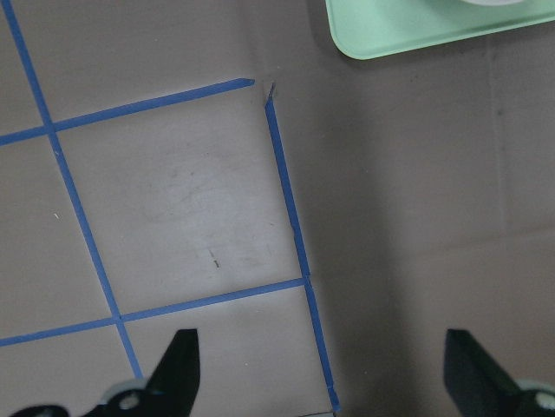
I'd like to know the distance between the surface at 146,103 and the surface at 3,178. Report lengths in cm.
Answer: Straight line: 18.8 cm.
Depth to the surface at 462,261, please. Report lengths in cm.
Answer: Looks like 48.9 cm.
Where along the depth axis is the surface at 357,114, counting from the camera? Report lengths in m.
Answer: Approximately 0.443 m.
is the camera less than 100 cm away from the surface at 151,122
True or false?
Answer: True.
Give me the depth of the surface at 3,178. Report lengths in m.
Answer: Somewhere near 0.456 m.
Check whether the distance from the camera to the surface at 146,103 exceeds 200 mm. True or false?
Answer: True.
